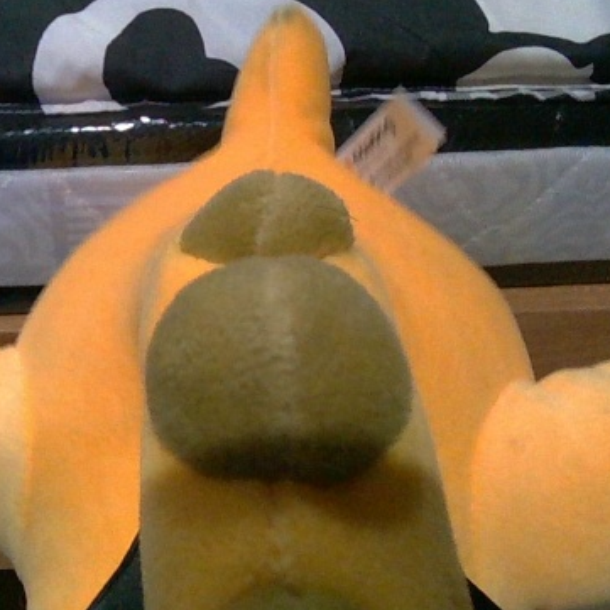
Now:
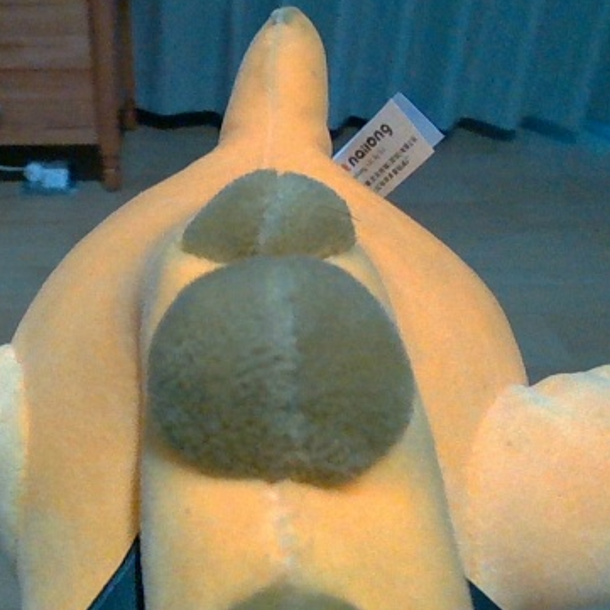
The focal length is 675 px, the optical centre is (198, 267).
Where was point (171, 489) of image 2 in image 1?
moved
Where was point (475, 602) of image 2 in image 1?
on the gripper
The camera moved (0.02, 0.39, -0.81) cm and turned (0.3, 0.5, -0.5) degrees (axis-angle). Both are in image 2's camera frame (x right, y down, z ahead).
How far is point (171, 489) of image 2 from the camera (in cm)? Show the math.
Match in image 1: it moved, so can't triangulate
Depth by eye ≈ 6.9 cm
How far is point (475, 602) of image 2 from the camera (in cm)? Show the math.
Match in image 1: it moves with the camera, so can't triangulate
Depth by eye ≈ 6.8 cm
